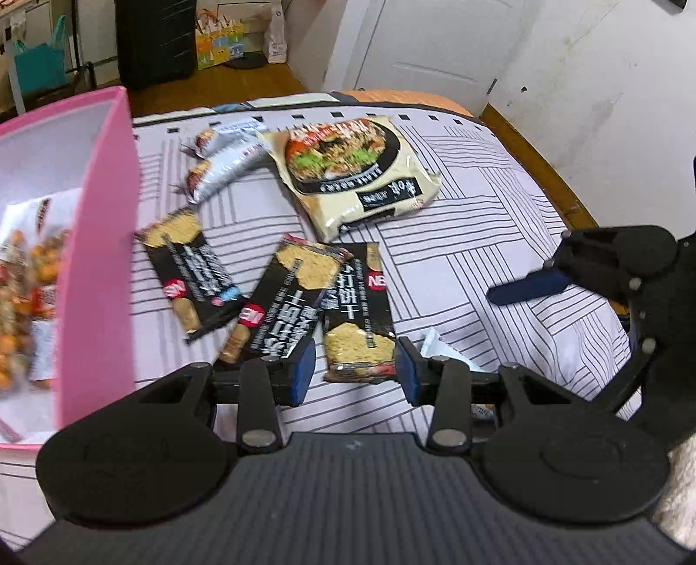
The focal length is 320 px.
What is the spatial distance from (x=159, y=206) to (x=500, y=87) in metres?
1.81

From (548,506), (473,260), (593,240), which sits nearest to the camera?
(548,506)

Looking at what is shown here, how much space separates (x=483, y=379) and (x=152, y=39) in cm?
152.6

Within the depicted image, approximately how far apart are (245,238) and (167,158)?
0.500 ft

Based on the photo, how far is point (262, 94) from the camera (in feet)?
3.96

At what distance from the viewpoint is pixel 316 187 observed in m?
0.29

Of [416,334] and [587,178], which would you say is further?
[587,178]

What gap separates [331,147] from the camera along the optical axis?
0.997 ft

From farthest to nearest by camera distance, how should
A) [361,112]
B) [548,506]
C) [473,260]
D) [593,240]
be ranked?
[361,112] > [473,260] > [593,240] > [548,506]

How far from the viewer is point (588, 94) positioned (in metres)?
1.03

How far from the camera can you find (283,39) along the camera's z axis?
1.30 meters

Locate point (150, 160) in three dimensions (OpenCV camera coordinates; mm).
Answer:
(-223, -120, 299)

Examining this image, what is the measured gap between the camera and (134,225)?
9.57 inches

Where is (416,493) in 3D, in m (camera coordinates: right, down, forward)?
(0.011, 0.039, 0.045)

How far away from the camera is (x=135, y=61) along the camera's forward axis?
93.0 cm

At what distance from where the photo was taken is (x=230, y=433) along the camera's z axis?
7.21 inches

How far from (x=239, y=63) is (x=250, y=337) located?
1.58 metres

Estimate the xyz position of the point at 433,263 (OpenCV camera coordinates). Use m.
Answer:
(0.080, -0.004, 0.306)

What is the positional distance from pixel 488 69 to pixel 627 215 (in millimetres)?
1001

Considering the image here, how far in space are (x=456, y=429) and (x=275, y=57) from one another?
1.77 meters

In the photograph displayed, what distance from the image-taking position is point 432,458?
0.05 m

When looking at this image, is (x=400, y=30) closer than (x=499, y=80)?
Yes

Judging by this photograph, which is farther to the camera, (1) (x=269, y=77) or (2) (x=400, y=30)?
(1) (x=269, y=77)
